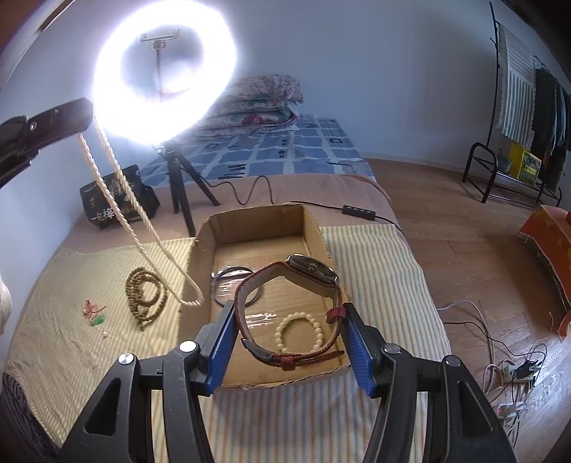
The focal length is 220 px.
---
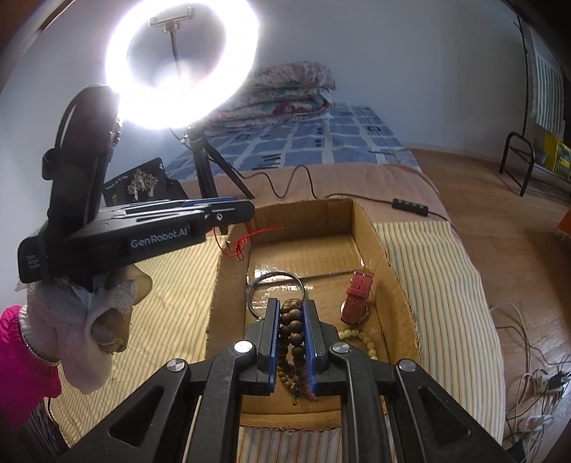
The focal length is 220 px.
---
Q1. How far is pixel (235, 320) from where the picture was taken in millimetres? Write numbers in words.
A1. two hundred twenty-eight millimetres

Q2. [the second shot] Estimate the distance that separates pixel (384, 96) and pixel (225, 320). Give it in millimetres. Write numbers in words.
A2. one thousand six hundred fourteen millimetres

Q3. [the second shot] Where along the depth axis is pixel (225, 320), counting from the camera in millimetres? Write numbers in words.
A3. two hundred twelve millimetres

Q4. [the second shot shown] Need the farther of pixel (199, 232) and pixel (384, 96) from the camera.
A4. pixel (384, 96)

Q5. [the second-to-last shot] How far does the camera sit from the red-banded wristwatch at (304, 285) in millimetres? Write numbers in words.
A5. one hundred twenty-one millimetres

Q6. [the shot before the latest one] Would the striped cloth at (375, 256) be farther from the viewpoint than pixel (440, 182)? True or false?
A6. false

